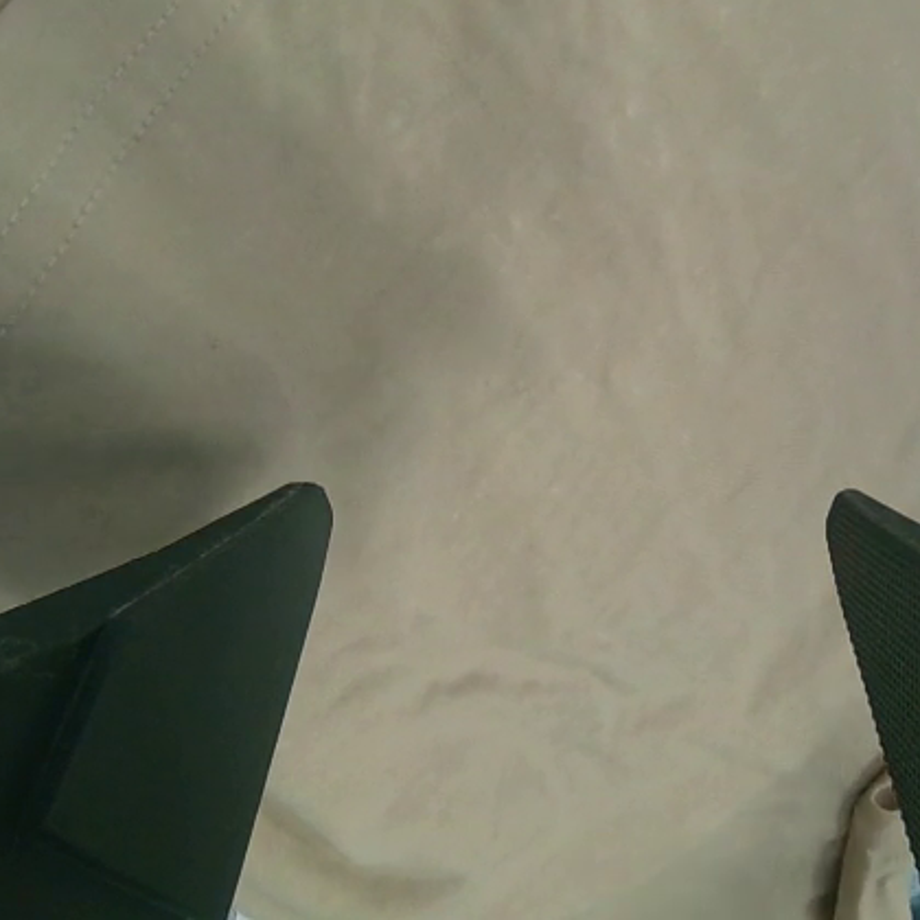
* **sideways alignment to the tan cloth at x=588, y=220:** Right: 0.003 m.
* **distance from camera to the tan cloth at x=588, y=220:** 0.193 m.
